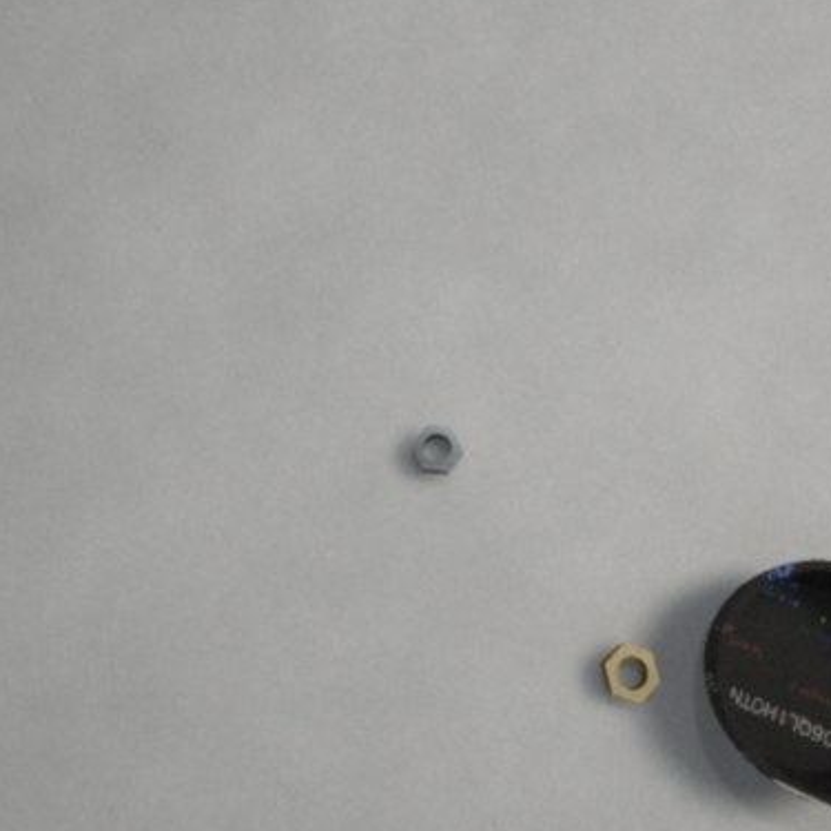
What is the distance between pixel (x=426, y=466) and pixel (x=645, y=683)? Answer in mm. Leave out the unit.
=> 102
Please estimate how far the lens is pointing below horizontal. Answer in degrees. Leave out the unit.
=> 74
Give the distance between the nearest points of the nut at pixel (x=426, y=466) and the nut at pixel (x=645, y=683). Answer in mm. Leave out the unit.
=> 82
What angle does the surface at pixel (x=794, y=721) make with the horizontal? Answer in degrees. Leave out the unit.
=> 0
